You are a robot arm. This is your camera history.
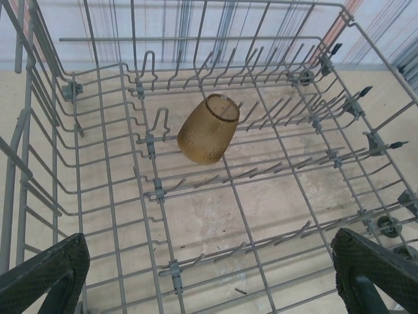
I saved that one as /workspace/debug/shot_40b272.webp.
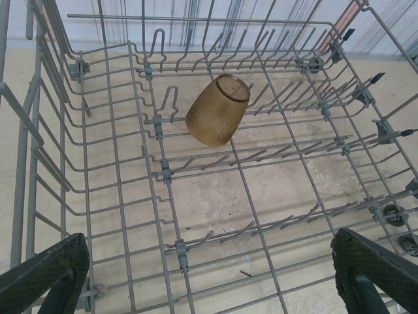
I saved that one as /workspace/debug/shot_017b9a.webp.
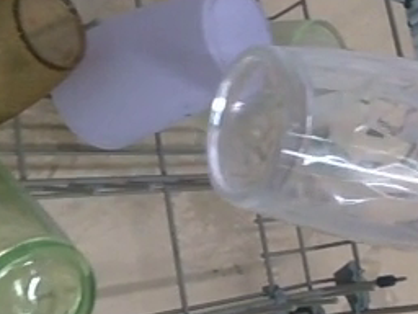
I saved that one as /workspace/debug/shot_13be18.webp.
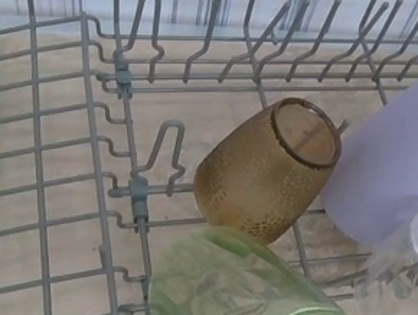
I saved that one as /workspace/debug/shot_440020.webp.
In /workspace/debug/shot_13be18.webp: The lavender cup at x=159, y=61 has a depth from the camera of 35.7 cm.
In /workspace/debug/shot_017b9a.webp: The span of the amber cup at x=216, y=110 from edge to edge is 6.6 cm.
